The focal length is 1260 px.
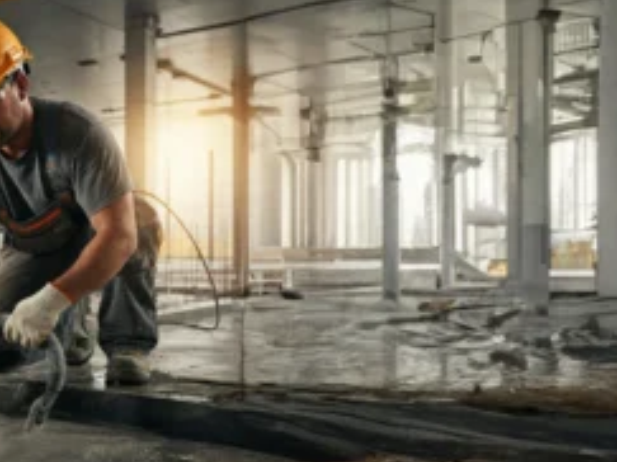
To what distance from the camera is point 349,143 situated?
37.2 meters

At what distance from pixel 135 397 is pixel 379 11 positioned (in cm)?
1339

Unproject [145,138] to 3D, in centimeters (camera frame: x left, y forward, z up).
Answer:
(222, 1758, 129)

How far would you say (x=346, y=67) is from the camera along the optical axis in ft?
76.4

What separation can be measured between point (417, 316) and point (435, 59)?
250 inches

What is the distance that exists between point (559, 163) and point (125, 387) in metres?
34.3

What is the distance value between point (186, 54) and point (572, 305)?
804cm

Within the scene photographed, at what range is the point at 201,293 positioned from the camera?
17.8m

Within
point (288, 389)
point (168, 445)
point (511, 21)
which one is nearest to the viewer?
point (168, 445)

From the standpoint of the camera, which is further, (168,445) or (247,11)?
(247,11)

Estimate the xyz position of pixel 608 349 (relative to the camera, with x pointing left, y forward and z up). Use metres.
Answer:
(-1.91, 9.42, -0.81)

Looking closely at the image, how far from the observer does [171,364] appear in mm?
7709

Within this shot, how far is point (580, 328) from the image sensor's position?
10.6 meters

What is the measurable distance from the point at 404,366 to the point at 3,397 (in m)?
3.60

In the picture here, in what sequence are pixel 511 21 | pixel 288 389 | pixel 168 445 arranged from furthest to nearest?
pixel 511 21
pixel 288 389
pixel 168 445

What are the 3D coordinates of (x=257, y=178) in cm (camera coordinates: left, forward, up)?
(158, 3851, 154)

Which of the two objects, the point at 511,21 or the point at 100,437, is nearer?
the point at 100,437

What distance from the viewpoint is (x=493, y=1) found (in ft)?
58.5

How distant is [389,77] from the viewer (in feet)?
65.0

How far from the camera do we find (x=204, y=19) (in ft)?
58.8

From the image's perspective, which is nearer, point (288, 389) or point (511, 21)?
point (288, 389)

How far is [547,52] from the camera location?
1647 cm

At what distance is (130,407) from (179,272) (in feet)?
70.8
